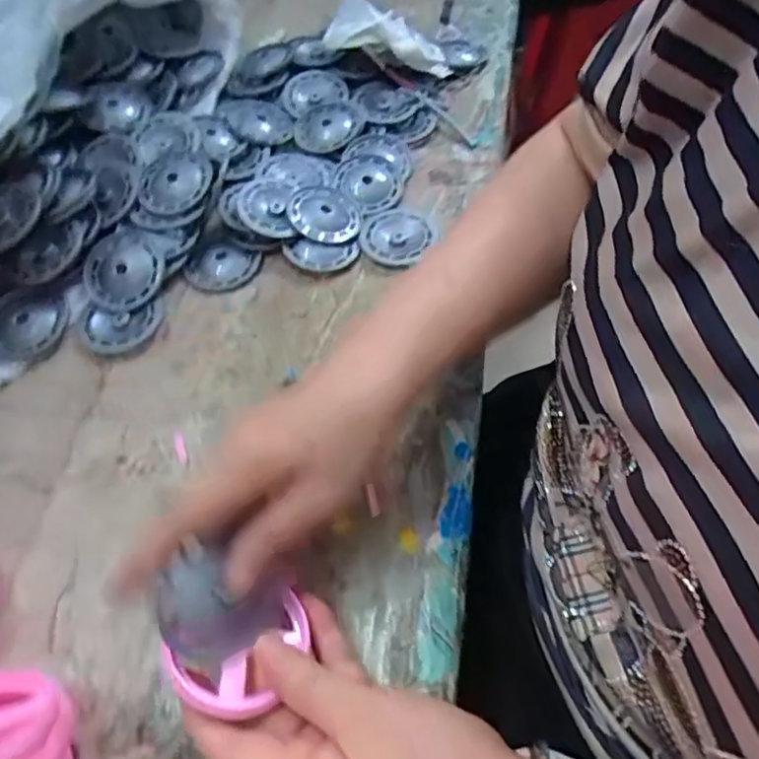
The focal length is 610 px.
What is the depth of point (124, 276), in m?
0.43
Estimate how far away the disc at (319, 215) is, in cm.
46.2
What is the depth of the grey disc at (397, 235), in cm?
45.8
